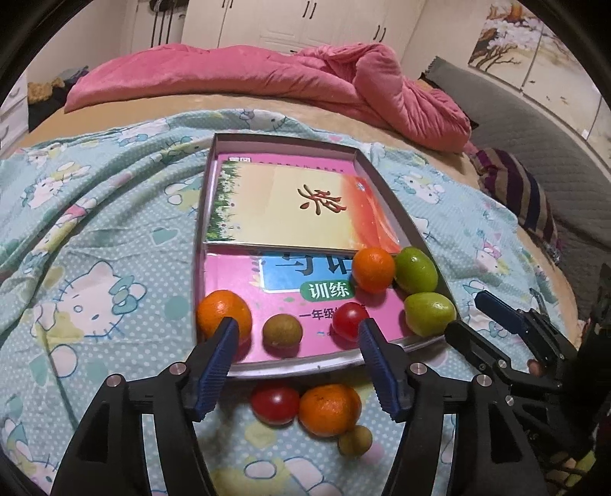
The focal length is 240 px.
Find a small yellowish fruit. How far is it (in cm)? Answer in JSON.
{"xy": [355, 440], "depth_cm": 11.8}
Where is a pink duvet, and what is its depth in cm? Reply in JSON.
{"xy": [267, 84], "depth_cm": 51.4}
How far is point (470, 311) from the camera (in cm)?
22.3
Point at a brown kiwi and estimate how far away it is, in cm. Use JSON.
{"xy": [282, 330], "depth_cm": 15.0}
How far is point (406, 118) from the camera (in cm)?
56.2
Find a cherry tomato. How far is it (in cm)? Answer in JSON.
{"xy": [347, 320], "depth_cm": 16.6}
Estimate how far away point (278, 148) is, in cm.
31.8
